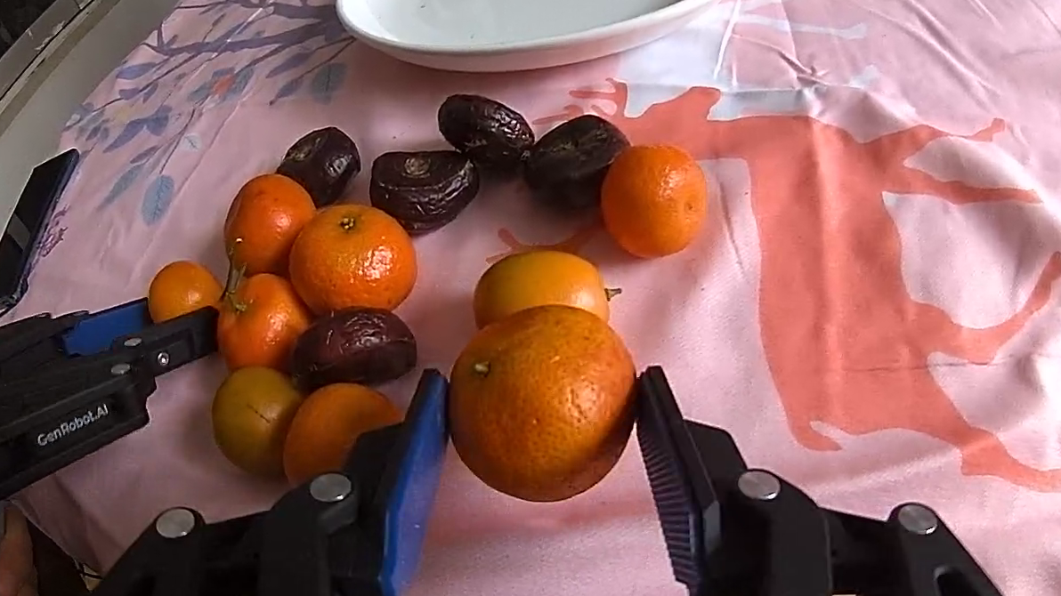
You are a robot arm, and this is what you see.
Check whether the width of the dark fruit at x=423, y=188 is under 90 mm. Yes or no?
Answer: Yes
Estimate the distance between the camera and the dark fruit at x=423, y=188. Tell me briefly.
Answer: Roughly 201 mm.
